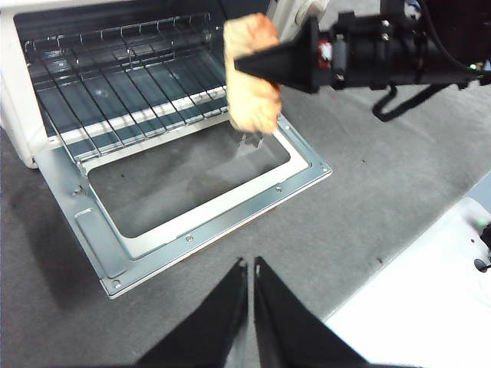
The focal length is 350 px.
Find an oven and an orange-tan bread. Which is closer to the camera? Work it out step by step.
Oven: at (130, 129), depth ≈ 38.4 cm
Orange-tan bread: at (255, 103), depth ≈ 31.2 cm
Depths: 31.2 < 38.4
Closer: orange-tan bread
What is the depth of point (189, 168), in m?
0.431
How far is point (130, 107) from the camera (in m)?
0.400
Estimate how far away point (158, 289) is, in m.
0.344
